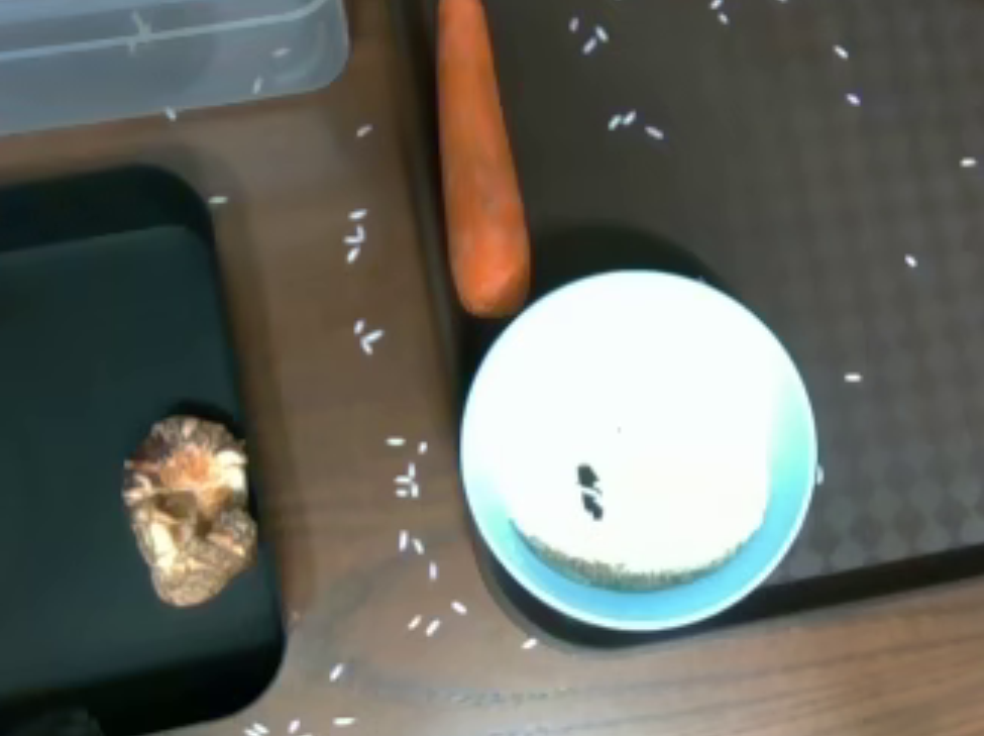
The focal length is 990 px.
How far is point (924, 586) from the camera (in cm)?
37.6
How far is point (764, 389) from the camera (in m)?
0.343
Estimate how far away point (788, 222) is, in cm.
39.1
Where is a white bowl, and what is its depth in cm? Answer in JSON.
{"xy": [637, 449], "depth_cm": 36.2}
